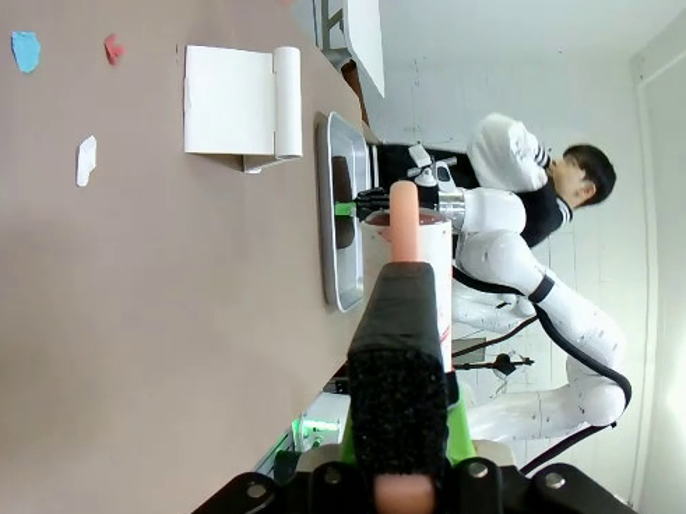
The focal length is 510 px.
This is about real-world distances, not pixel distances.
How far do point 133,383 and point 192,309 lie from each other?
10.5 cm

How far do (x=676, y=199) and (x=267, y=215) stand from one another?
343.0 cm

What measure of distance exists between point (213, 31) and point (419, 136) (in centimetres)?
395.2

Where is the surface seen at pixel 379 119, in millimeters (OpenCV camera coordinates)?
(317, -1219, 4380)

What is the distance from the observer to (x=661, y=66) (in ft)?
9.621

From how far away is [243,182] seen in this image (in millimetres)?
559

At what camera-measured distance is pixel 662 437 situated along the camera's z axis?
330.9cm

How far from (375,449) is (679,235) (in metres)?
3.765

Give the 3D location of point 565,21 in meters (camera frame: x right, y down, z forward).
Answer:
(1.549, -1.659, 3.066)

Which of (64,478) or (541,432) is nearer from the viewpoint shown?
(64,478)

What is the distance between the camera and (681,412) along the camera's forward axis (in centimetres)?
298.5

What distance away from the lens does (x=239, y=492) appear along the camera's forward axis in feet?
0.310

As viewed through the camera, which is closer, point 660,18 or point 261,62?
point 261,62

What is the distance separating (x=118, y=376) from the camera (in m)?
0.330

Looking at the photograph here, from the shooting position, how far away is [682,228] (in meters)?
2.969

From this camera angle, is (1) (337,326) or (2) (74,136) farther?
(1) (337,326)

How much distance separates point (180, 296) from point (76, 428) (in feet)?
0.531

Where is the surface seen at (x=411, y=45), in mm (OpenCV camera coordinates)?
(574, -1812, 4061)

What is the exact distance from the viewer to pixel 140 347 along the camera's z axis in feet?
1.180

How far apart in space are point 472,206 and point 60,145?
2.356 ft

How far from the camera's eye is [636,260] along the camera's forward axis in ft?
12.048

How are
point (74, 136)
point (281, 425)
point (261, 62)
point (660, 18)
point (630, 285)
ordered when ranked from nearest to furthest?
1. point (74, 136)
2. point (261, 62)
3. point (281, 425)
4. point (660, 18)
5. point (630, 285)

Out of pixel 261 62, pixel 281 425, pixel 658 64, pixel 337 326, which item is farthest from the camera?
pixel 658 64
